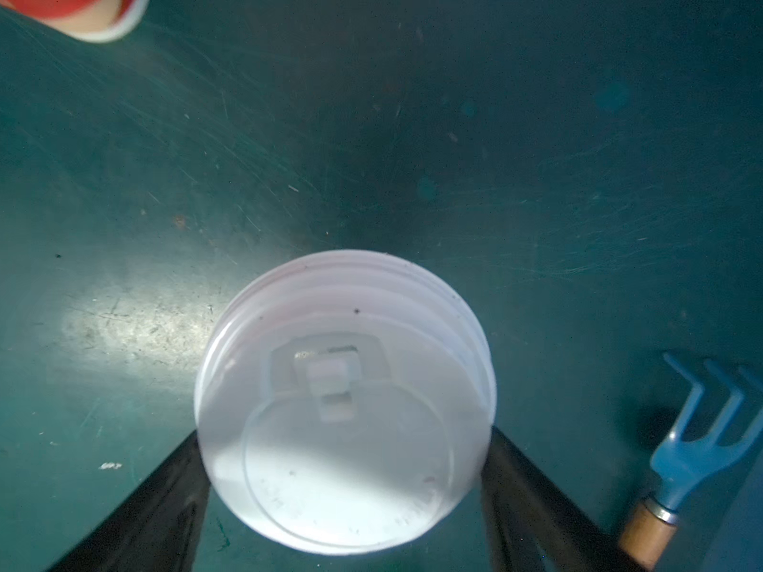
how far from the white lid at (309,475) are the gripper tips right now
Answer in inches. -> 0.4 in.
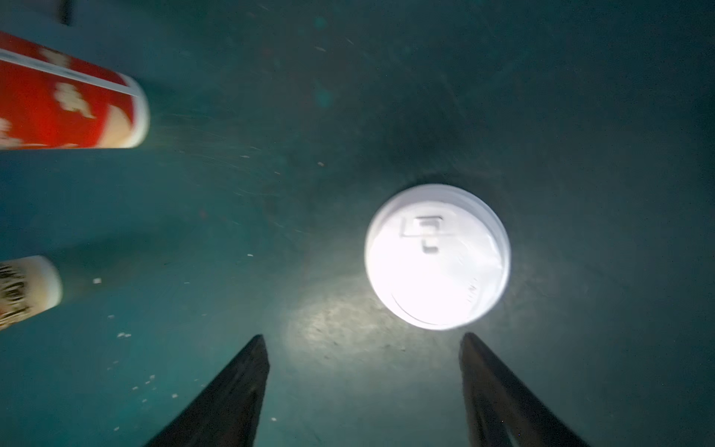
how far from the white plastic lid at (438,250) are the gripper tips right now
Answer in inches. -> 3.4 in.
